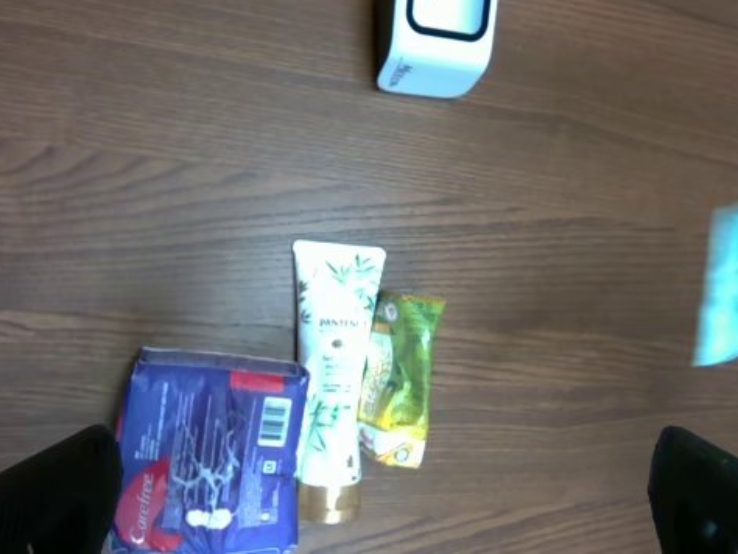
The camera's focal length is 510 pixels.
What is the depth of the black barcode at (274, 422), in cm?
34.7
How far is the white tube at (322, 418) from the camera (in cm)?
39.0
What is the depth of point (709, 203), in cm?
56.6
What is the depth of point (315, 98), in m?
0.435
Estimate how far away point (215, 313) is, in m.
0.397
